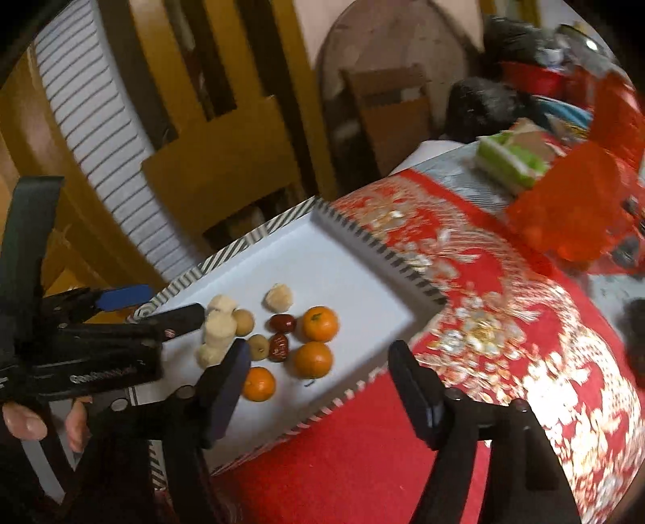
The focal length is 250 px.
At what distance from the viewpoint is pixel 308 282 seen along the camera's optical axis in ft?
0.913

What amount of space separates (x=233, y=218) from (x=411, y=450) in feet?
2.471

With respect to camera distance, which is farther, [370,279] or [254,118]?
[254,118]

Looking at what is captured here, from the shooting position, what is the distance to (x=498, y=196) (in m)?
0.322

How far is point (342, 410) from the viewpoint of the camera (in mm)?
190

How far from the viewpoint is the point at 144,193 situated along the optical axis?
51.7 cm

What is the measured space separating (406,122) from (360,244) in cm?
69.3

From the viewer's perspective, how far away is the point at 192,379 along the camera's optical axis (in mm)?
228

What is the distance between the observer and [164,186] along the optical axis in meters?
0.508

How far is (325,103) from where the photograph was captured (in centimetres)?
65.6

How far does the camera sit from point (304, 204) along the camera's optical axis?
31.7 cm

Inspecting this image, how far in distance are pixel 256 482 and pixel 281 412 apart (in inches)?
2.90

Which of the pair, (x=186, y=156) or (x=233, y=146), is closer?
(x=186, y=156)

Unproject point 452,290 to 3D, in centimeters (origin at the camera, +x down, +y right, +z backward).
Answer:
(1.3, 14.3, -23.8)

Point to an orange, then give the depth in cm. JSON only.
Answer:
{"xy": [312, 359], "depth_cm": 19.2}

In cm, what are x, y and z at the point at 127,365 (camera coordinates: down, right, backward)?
(4.3, -9.3, -8.9)

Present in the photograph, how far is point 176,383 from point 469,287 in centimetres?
34.2
